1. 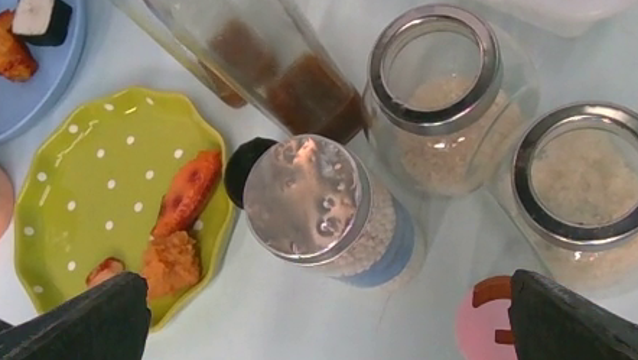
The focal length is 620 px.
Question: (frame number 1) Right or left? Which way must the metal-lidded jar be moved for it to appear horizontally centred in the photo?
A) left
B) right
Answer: A

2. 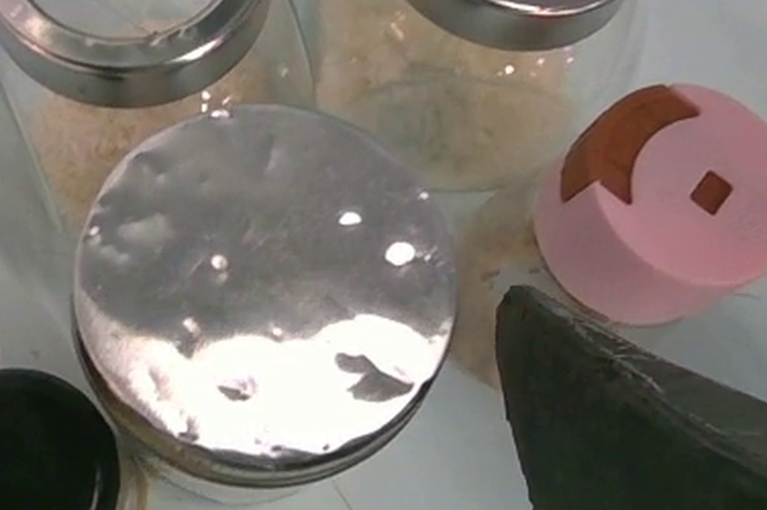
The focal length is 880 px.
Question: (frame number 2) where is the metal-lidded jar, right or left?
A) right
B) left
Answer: B

